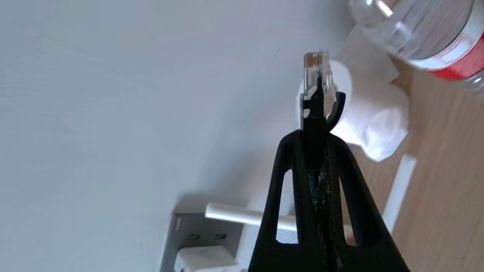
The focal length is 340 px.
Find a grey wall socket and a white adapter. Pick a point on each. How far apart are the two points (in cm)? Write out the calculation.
Grey wall socket: at (185, 226), depth ≈ 38.4 cm
White adapter: at (206, 270), depth ≈ 36.1 cm
Offset in the image plane ≈ 5.2 cm
Depth offset = 38.4 - 36.1 = 2.3 cm
Total distance = √(offset in the image plane² + depth offset²) = √(5.2² + 2.3²) = 5.7 cm
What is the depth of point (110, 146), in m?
0.323
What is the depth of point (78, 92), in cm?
29.6
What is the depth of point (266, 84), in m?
0.401
